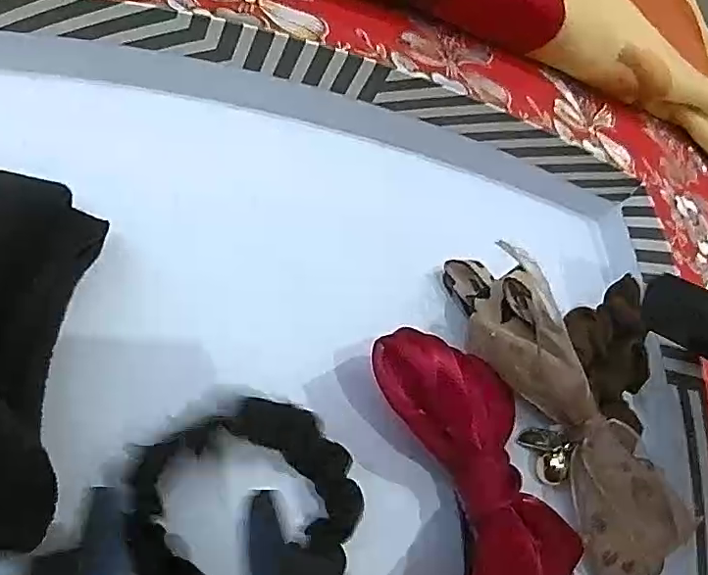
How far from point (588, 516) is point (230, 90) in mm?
192

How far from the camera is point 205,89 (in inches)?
8.04

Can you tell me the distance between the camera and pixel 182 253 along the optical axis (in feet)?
0.57

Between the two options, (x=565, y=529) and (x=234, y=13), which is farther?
(x=234, y=13)

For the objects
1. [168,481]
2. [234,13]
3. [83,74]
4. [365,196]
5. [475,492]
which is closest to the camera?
[168,481]

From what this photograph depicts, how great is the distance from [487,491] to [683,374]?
0.430ft

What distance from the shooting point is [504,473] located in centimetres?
16.8

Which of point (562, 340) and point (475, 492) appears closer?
point (475, 492)

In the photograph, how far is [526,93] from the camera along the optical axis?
326mm

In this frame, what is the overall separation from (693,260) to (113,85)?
34.3 centimetres

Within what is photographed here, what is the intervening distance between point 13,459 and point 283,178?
136 mm

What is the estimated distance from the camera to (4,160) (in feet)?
0.53

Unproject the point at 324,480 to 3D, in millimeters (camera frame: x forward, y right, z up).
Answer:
(154, -7, -50)

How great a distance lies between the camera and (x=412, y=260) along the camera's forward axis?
216 millimetres

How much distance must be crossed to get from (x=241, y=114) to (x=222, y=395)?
0.348ft

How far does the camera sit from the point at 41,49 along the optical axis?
175mm

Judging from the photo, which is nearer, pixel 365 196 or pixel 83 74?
pixel 83 74

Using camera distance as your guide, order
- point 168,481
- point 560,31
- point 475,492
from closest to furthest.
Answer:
point 168,481
point 475,492
point 560,31

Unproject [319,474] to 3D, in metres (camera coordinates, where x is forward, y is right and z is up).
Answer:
(0.155, -0.008, -0.049)

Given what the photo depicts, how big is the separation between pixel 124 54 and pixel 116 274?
3.20 inches

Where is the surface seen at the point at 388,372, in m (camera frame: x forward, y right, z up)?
(0.160, 0.009, -0.022)

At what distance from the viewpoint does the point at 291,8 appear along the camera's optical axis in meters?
0.27

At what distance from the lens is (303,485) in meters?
0.16
